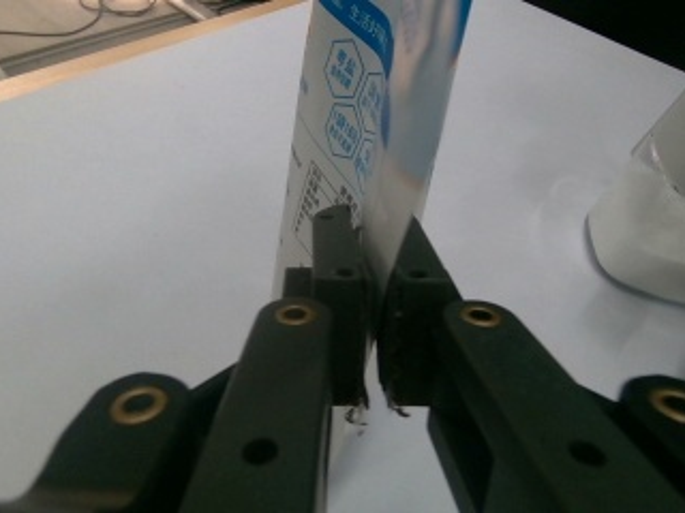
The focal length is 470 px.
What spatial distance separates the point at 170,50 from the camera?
0.358m

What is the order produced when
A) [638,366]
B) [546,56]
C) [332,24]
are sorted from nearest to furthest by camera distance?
[332,24], [638,366], [546,56]

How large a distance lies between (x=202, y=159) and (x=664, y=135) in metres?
0.255

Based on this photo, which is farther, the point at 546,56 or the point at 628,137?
the point at 546,56

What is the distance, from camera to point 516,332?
0.073m

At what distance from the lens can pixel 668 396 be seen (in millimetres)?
64

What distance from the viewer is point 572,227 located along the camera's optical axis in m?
0.301

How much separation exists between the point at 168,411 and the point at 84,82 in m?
0.331

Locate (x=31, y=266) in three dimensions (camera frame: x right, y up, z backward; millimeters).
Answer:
(-149, -5, -216)

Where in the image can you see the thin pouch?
(379, 129)

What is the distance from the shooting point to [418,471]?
0.615 ft

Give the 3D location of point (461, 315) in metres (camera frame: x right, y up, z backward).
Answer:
(0.020, -0.010, -0.078)

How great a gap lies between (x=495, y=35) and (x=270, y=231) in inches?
14.15

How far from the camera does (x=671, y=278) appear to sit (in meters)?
0.259

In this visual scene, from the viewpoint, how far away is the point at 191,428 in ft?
0.196

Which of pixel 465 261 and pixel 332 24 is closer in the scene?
pixel 332 24

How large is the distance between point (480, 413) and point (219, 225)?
0.211m

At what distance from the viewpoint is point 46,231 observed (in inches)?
9.06
